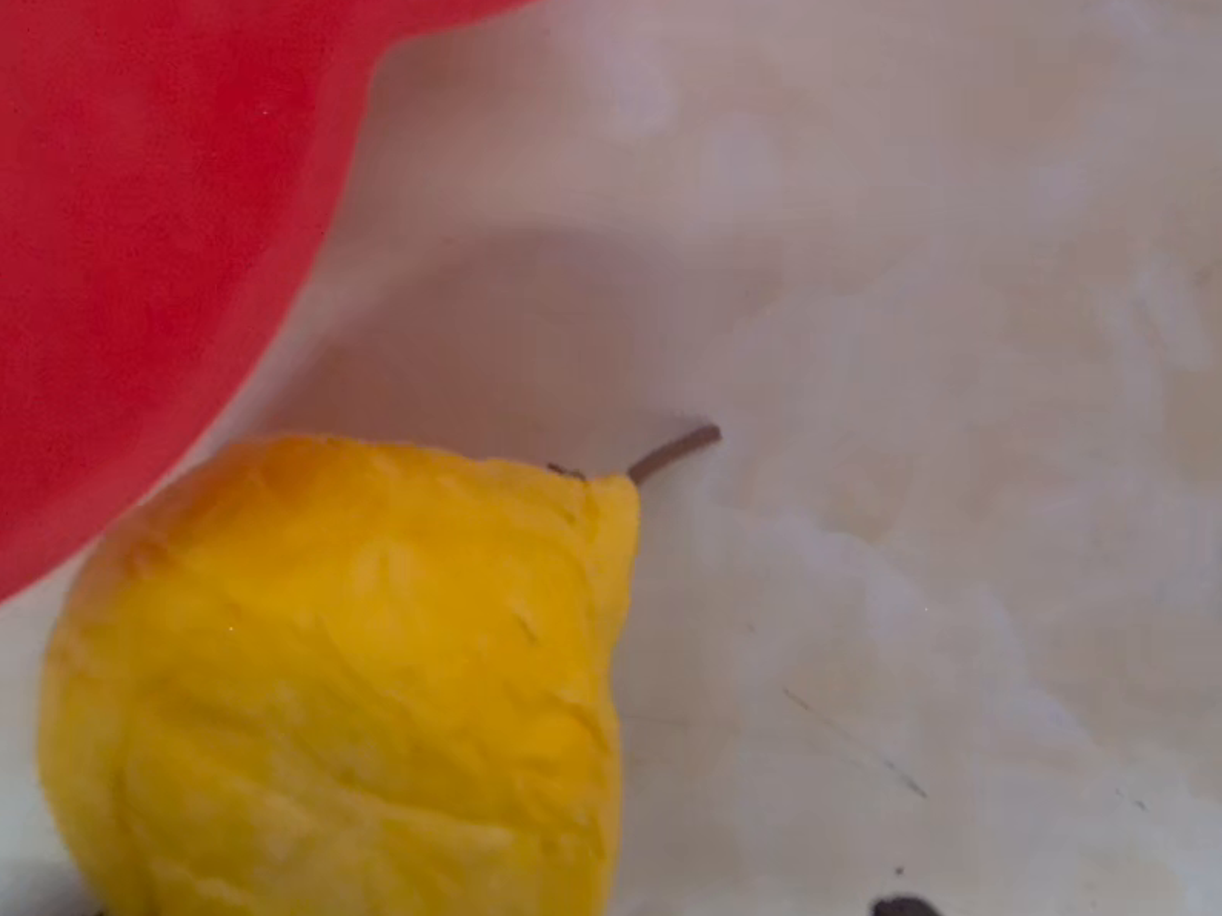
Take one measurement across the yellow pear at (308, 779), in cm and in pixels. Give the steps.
Real size: about 4.6 cm
Edges: (40, 753), (620, 811)
Apparent size = sqrt((620 - 40)^2 + (811 - 753)^2) = 583 px
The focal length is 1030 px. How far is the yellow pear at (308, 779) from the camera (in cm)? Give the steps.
Depth = focal length * real size / apparent size = 1030 * 4.6 / 583 = 8.1 cm
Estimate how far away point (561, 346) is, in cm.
12.8
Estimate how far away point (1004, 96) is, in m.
0.134
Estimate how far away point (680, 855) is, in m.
0.128
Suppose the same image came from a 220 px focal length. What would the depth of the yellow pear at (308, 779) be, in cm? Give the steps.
Depth = focal length * real size / apparent size = 220 * 4.6 / 583 = 1.7 cm
